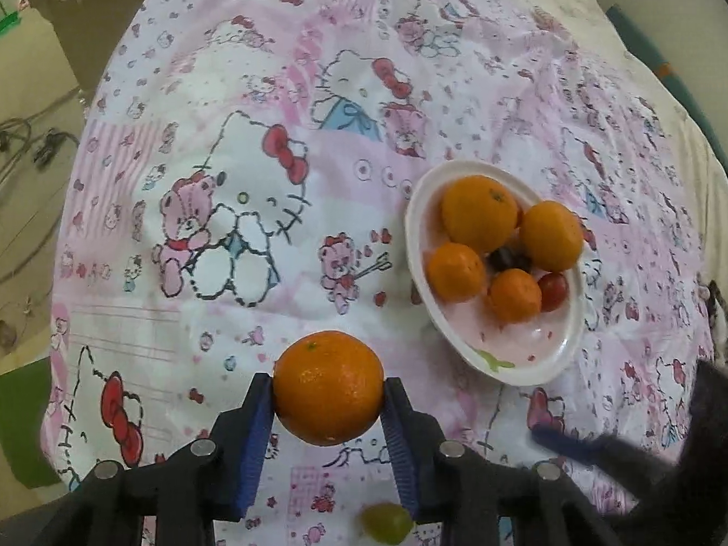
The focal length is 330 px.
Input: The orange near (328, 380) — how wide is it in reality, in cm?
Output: approximately 3.8 cm
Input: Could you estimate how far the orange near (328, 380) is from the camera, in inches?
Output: approximately 4.2 in
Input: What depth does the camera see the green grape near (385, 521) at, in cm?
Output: approximately 17.3 cm
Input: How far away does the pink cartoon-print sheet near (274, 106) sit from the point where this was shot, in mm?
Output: approximately 220 mm
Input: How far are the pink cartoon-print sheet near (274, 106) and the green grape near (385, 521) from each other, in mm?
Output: approximately 299 mm
